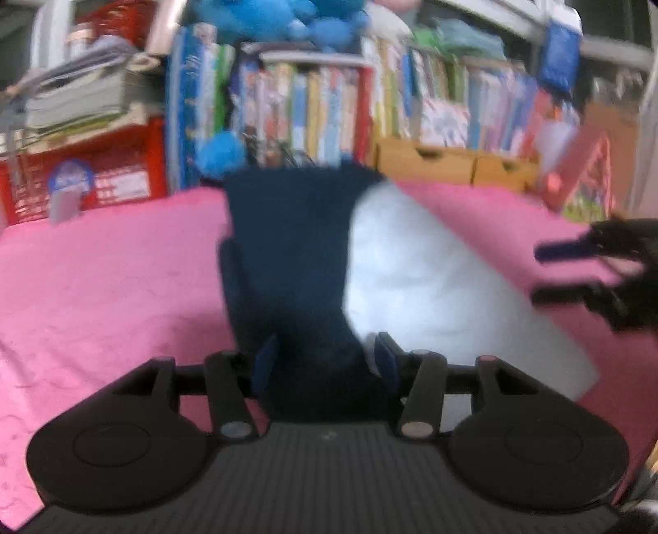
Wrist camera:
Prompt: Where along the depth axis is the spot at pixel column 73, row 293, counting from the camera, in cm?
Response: 22.5 cm

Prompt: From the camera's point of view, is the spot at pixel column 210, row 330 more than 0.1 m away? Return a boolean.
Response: true

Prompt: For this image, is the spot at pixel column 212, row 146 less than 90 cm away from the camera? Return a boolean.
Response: true

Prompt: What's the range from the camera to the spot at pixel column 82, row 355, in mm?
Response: 170 mm

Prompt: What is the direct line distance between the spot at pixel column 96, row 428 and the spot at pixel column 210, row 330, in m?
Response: 0.171 m

